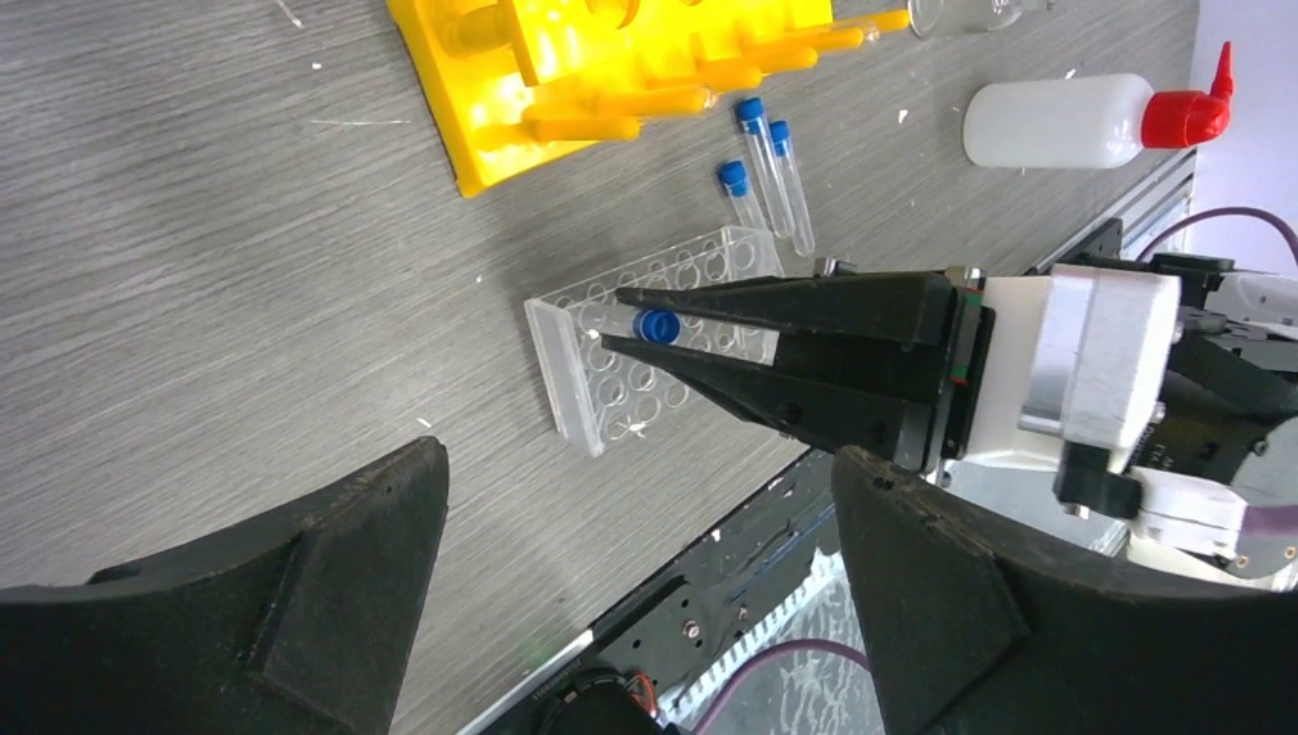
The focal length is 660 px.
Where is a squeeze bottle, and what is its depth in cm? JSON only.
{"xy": [1061, 123], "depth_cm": 43.8}
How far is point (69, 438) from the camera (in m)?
0.226
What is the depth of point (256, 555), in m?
0.081
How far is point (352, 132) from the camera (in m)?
0.254
